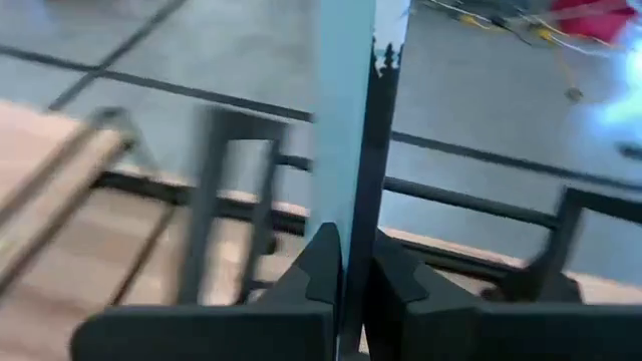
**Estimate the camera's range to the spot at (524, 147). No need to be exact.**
173 cm.

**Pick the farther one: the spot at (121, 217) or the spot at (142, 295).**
The spot at (121, 217).

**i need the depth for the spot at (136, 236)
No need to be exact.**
40 cm.

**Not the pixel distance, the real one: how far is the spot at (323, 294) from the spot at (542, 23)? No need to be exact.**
325 cm.

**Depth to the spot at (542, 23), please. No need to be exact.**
251 cm.

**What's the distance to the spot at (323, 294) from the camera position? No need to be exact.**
6 cm.

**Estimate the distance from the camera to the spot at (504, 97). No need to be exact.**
197 cm.

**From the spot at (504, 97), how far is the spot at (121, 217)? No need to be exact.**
214 cm.

